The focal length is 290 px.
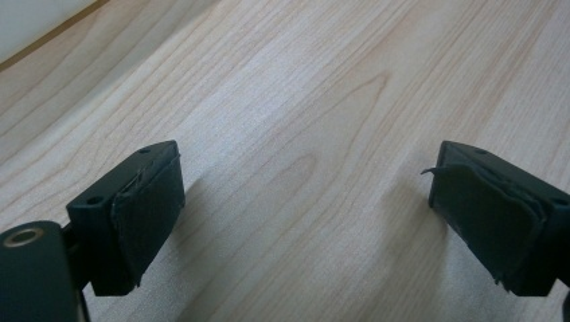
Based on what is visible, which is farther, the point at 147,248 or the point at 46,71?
the point at 46,71

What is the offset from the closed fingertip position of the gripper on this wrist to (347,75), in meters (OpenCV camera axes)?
(0.016, -0.038, 0.010)

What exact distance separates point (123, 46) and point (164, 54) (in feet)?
0.065

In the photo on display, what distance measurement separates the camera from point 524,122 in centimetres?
11.2

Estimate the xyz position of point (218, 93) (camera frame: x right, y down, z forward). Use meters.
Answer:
(-0.027, -0.027, 0.118)

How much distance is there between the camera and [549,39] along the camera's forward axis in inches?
5.11

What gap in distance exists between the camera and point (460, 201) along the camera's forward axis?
2.84 inches

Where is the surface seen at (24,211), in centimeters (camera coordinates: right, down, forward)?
(-8.8, 1.7, 9.8)

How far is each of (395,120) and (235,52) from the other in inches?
2.86

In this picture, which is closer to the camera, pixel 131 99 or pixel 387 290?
pixel 387 290

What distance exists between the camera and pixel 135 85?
11.9cm

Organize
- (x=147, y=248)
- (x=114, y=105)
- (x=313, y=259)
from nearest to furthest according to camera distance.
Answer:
(x=147, y=248)
(x=313, y=259)
(x=114, y=105)

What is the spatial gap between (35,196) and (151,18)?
0.294 ft

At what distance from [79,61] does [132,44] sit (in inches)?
0.89

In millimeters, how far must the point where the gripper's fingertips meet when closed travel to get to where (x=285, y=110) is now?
24

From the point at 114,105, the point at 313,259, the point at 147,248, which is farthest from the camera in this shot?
the point at 114,105

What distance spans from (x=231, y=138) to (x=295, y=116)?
26 millimetres

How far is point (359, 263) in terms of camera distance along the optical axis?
0.091 meters

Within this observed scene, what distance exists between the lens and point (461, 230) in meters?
0.073

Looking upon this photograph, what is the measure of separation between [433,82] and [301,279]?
9.4 cm

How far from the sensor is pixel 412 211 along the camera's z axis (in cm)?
9.8

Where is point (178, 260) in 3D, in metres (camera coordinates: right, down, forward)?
(-0.034, 0.031, 0.091)

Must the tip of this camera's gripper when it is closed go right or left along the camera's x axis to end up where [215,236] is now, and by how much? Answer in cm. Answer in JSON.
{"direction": "left", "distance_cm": 3.2}

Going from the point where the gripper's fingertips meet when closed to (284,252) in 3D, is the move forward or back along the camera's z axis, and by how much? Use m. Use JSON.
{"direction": "back", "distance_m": 0.019}

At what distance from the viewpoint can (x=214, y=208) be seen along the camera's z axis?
9.8 centimetres

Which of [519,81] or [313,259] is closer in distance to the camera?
[313,259]

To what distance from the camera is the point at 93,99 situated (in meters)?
0.116
